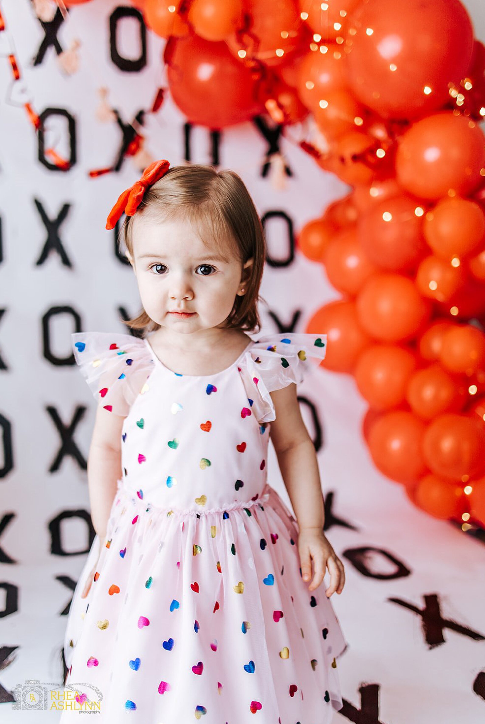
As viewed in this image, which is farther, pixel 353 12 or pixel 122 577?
pixel 353 12

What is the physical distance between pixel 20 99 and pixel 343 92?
780 mm

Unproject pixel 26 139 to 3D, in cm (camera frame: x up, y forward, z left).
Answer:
(55, 169, 53)

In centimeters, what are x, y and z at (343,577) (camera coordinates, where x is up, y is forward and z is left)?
(-33, 107, -16)

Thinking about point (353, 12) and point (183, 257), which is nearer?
point (183, 257)

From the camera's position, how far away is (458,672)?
132cm

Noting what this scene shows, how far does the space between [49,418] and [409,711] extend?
3.52 feet

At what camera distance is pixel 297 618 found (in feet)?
3.44

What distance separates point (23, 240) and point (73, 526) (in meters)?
0.74

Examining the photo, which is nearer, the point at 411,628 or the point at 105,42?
the point at 411,628

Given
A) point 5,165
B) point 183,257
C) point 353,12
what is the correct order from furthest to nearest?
1. point 5,165
2. point 353,12
3. point 183,257

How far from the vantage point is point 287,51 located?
1.55m

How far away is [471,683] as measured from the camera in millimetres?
1286

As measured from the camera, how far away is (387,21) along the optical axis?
134 cm

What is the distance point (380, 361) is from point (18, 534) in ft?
3.28

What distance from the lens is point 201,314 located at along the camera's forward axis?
0.96 m

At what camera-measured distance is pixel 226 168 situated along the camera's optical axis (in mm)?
1841

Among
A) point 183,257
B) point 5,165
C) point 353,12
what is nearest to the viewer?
point 183,257

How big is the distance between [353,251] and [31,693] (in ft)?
3.82

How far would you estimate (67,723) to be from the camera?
0.99 m

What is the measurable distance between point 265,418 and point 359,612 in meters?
0.71

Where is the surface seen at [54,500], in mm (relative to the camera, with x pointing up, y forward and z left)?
(-359, 1791, 487)

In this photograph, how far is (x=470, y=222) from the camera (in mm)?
1436
